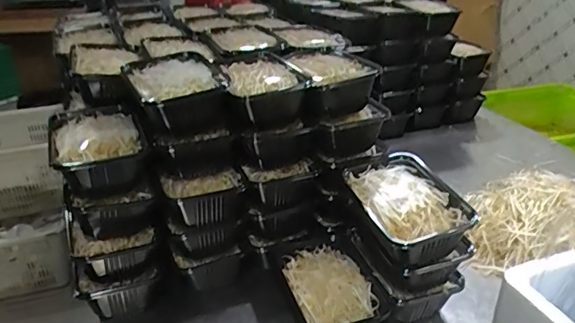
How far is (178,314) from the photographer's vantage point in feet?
2.500

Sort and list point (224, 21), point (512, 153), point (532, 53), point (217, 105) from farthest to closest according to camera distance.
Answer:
1. point (532, 53)
2. point (512, 153)
3. point (224, 21)
4. point (217, 105)

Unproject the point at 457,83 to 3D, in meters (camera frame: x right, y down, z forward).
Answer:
(0.444, -0.204, 1.275)

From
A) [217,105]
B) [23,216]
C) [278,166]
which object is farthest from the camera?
[23,216]

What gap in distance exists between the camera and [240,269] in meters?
0.766

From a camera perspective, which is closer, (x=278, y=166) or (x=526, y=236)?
(x=278, y=166)

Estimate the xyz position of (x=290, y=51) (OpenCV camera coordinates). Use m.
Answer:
(0.005, -0.187, 0.831)

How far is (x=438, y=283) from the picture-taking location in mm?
665

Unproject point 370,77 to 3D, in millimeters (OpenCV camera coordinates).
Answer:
(121, -122, 710)

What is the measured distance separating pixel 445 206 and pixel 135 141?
417mm

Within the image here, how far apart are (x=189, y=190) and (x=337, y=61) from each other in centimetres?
29.9

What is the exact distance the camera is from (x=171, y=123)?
0.629 meters

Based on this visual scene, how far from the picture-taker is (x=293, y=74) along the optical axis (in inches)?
27.38

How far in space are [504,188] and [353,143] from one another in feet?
1.110

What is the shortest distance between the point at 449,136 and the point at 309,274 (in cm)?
72.7

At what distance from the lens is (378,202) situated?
641 mm

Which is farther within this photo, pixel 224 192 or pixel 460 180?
pixel 460 180

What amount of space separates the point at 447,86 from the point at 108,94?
85.7 centimetres

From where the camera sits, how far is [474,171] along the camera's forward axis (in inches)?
44.33

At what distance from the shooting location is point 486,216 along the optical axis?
0.849 m

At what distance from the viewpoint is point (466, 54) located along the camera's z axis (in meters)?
1.245

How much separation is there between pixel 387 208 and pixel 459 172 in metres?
0.564

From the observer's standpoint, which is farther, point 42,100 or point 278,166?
point 42,100
